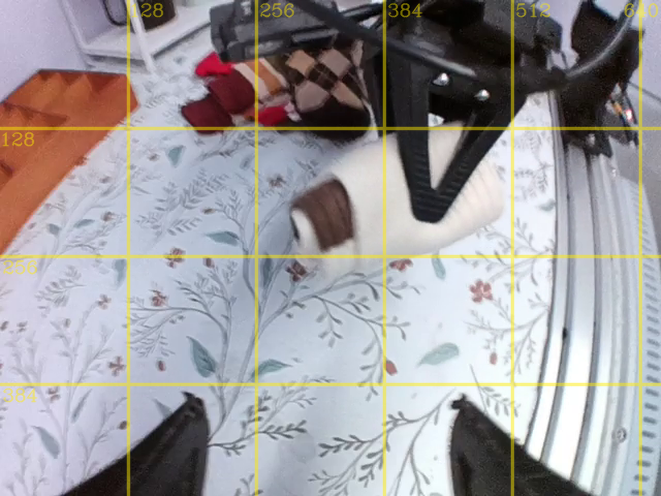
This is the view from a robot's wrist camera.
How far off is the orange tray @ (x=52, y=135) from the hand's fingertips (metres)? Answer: Roughly 0.376 meters.
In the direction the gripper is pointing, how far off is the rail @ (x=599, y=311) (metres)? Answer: Roughly 0.114 meters.
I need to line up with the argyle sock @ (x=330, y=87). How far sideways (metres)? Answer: Right by 0.002 meters.
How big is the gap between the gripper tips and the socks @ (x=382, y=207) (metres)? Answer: Roughly 0.085 meters.
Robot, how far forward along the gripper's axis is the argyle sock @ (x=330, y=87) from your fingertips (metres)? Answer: Roughly 0.282 meters.
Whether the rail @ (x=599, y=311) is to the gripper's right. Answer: Yes.
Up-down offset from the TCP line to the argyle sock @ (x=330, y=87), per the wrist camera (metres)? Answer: Up by 0.086 meters.
